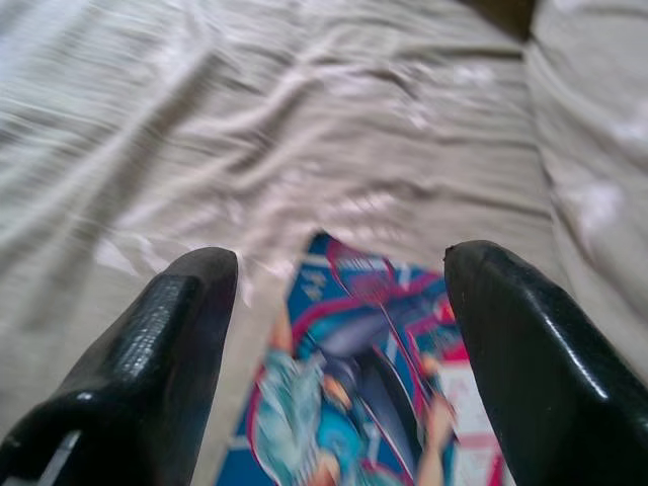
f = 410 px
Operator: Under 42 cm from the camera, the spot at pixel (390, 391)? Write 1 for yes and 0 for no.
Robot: 1
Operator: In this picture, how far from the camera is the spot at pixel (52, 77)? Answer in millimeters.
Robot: approx. 380 mm
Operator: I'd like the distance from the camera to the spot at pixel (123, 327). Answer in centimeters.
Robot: approx. 6.2 cm
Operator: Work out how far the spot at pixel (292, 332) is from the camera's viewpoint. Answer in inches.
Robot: approx. 10.3 in
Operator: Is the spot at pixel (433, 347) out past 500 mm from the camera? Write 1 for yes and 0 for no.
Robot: 0
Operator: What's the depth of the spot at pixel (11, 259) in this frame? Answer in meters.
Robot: approx. 0.278 m
